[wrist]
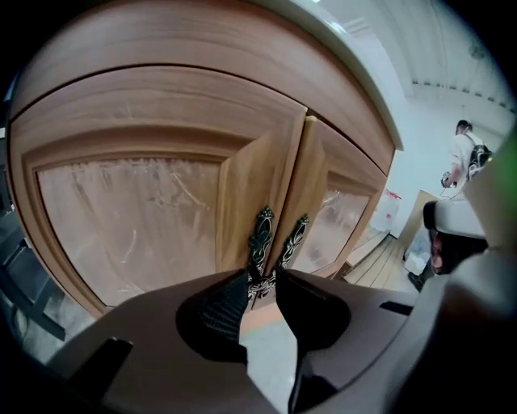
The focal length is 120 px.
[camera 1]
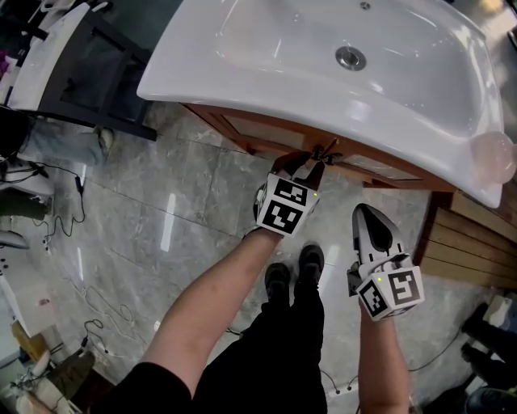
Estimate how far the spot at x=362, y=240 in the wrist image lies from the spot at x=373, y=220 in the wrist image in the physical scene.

about 0.759 meters

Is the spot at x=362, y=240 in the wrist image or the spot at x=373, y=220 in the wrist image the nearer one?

the spot at x=362, y=240 in the wrist image

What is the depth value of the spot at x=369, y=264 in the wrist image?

about 0.753 meters

